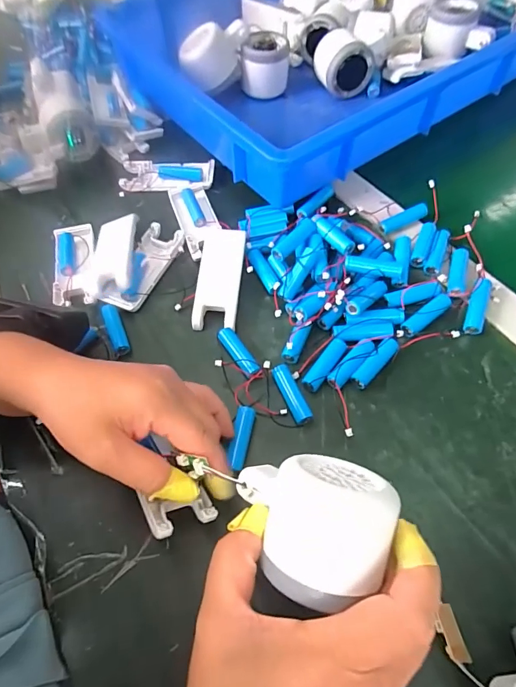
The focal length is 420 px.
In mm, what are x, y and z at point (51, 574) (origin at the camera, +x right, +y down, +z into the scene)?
(-143, 159, 279)

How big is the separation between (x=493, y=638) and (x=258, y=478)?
185 mm

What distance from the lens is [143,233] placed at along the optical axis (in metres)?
0.427

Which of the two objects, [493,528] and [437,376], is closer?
[493,528]

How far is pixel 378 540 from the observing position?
183 mm

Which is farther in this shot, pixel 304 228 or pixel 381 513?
pixel 304 228

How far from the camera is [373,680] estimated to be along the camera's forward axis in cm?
16.4

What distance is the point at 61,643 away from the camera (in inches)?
10.14

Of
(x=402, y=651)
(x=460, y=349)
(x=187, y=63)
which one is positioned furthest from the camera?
(x=187, y=63)

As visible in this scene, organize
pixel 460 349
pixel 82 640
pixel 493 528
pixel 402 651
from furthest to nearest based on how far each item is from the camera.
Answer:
1. pixel 460 349
2. pixel 493 528
3. pixel 82 640
4. pixel 402 651

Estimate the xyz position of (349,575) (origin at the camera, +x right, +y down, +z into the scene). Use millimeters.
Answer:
(39, 100, 181)

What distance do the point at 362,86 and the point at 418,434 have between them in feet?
1.390

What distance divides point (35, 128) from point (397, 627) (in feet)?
1.830

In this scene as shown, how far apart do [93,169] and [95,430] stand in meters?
0.378

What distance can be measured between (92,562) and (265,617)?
15.7 centimetres

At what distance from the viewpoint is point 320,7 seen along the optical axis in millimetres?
541

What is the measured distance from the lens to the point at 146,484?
237 millimetres

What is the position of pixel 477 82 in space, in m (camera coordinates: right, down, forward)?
(0.233, -0.280, 0.466)

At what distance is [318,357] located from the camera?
0.354 meters

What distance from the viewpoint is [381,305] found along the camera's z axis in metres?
0.380

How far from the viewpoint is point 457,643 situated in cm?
25.6

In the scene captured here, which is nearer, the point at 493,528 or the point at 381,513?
the point at 381,513

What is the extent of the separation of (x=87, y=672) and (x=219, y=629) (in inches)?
5.29
